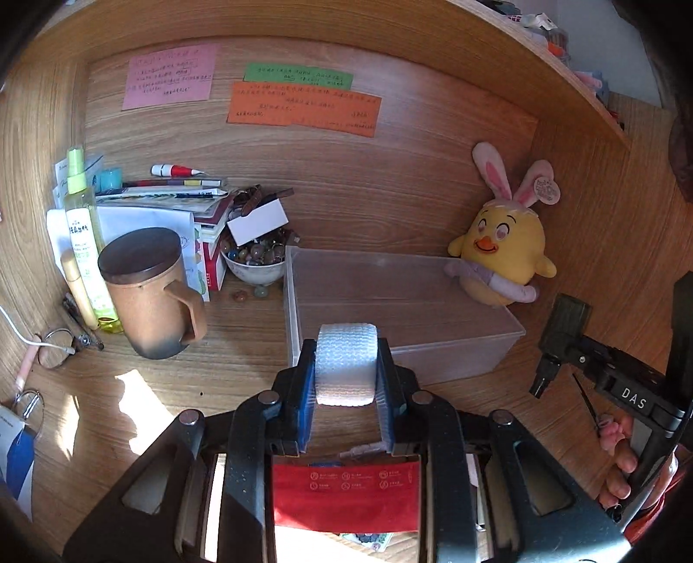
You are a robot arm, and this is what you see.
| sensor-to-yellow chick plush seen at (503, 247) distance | 35.1 cm |
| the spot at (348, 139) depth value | 34.3 cm |
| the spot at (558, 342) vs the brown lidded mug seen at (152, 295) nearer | The spot at (558, 342) |
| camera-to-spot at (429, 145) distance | 36.7 cm |
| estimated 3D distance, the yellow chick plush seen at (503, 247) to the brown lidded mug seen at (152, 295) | 44.1 cm |
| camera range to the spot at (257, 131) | 30.9 cm |
